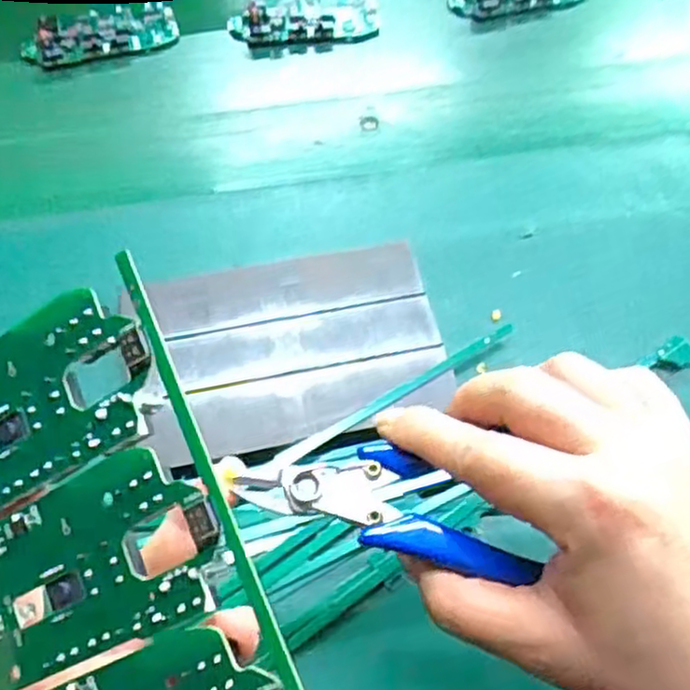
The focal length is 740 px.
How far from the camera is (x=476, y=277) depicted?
390mm

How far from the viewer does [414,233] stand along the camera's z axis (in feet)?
1.299

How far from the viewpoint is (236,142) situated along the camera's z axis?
443 mm

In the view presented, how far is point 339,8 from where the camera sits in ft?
1.606

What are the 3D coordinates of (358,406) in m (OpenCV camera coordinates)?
(0.006, 0.028, 0.338)

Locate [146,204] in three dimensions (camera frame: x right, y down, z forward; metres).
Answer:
(-0.109, -0.076, 0.402)

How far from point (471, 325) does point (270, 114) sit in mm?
191

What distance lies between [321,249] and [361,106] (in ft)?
0.402

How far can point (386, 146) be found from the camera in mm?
435

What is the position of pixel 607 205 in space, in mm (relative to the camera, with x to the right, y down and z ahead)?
(147, -78, 418)

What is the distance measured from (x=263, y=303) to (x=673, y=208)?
23.7 centimetres

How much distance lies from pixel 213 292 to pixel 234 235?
0.040 metres

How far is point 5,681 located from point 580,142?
15.51 inches

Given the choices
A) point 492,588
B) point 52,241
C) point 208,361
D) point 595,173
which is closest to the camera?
point 492,588

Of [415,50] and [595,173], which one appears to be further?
[415,50]

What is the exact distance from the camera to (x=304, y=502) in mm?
235

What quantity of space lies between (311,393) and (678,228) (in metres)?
0.229

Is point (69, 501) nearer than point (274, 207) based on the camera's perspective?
Yes

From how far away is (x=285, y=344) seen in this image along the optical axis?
13.88 inches

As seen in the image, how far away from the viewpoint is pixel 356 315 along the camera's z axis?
365 mm

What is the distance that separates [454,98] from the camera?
0.472 metres

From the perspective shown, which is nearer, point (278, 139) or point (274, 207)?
point (274, 207)

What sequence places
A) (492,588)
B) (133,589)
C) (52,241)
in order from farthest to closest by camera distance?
(52,241) > (492,588) > (133,589)
